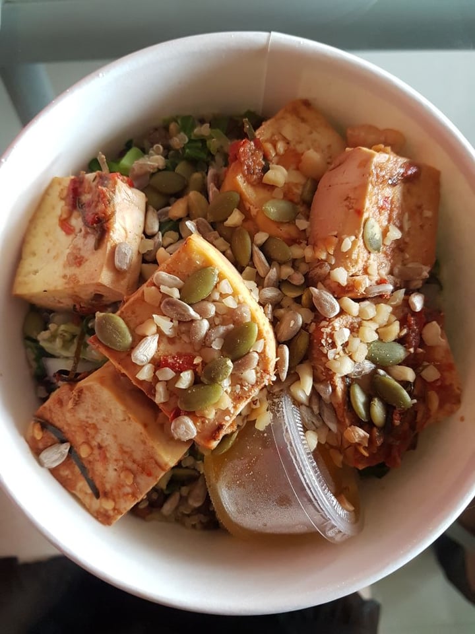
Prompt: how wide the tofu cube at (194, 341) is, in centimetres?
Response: Just about 4.3 cm.

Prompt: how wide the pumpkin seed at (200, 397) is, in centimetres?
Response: Just about 0.6 cm.

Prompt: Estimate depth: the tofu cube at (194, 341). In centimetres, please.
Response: The tofu cube at (194, 341) sits about 23.8 cm away.

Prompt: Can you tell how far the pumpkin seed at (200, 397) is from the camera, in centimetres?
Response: It's 23.5 cm away.

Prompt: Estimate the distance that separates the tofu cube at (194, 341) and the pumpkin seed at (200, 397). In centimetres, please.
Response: Roughly 1.5 cm in a straight line.

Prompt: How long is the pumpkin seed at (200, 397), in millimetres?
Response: It's about 12 mm long.

